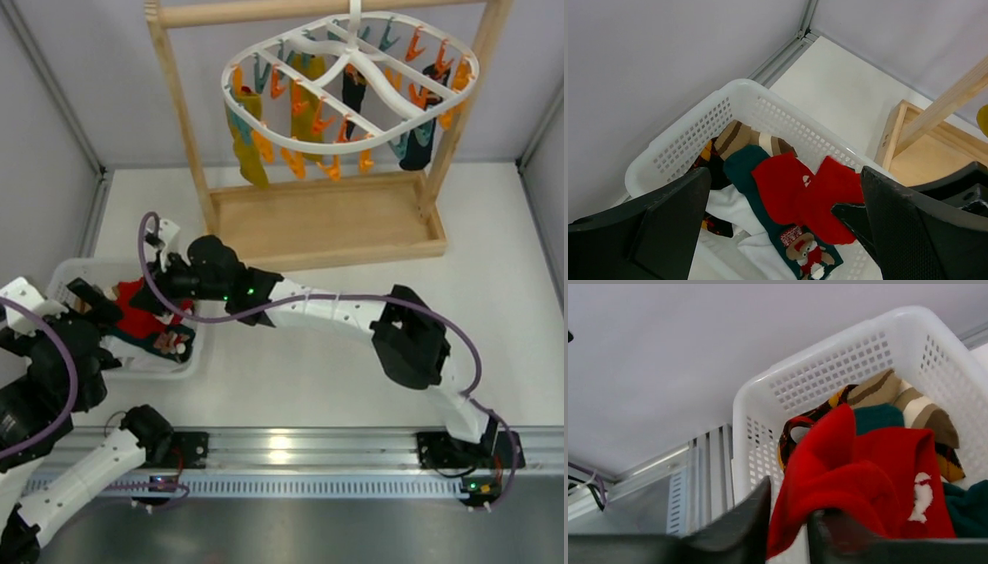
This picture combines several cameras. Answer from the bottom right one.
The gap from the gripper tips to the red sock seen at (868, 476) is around 4.3 cm.
